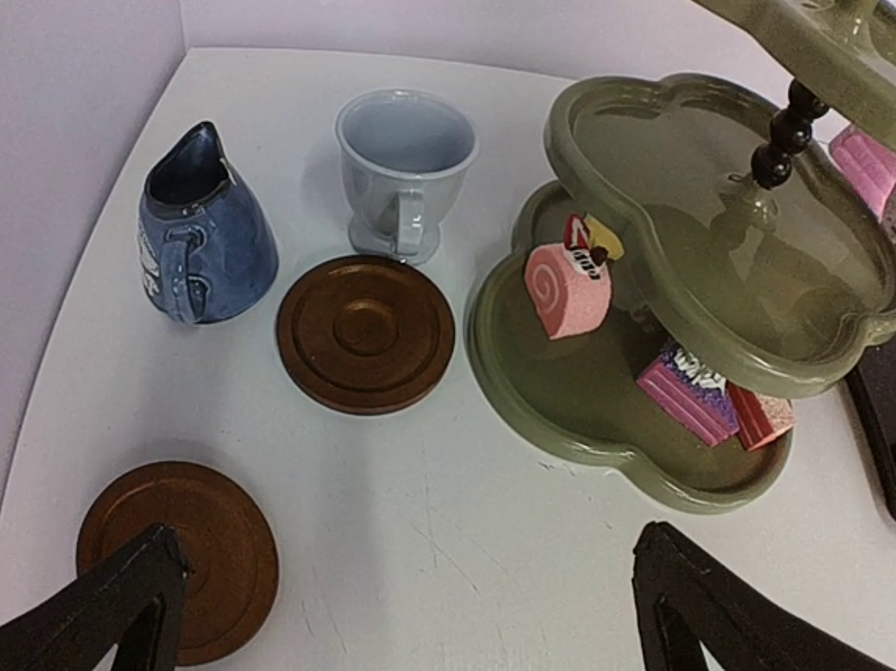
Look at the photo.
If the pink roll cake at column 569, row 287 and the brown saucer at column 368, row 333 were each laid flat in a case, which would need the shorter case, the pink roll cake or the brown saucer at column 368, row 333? The pink roll cake
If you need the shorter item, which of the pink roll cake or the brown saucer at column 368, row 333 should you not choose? The brown saucer
